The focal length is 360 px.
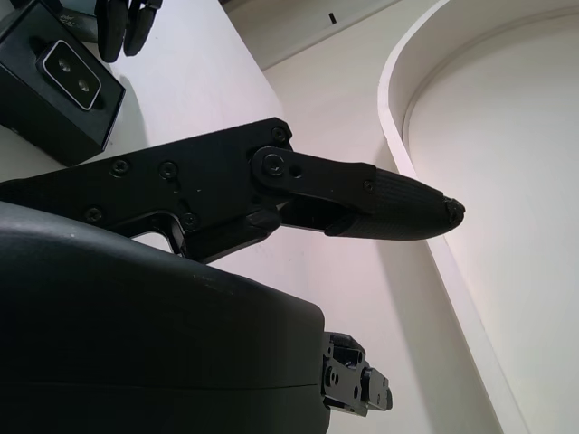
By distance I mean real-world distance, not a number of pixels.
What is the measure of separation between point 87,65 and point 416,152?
923 mm

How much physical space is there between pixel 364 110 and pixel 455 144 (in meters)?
0.338

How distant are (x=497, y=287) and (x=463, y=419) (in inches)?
11.36

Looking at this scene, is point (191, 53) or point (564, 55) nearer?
point (191, 53)

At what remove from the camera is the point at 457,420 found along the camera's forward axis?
725 millimetres

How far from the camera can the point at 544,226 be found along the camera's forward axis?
0.803 meters

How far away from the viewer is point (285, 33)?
1574 mm

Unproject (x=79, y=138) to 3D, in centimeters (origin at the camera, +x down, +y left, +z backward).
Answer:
(-5.8, 15.8, -25.6)

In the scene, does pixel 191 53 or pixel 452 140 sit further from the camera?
pixel 452 140

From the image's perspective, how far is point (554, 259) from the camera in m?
0.767

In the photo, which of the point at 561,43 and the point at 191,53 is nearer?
the point at 191,53

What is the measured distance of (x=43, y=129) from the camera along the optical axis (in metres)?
0.247

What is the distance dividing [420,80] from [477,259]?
0.598 metres

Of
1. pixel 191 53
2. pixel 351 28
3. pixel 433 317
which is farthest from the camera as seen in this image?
pixel 351 28

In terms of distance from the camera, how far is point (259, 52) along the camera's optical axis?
156.9 cm

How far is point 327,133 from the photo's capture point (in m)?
1.220

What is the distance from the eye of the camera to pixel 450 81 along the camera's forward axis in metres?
1.103

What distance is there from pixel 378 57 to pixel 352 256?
0.765m

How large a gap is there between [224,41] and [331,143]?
21.15 inches

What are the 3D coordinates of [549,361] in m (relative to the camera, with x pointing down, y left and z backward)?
(0.284, -0.501, -0.698)

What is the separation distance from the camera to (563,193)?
0.816 meters

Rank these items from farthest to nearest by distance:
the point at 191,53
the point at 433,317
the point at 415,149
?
1. the point at 415,149
2. the point at 433,317
3. the point at 191,53

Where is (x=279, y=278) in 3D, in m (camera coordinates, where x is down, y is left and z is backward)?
(0.103, 0.031, -0.612)
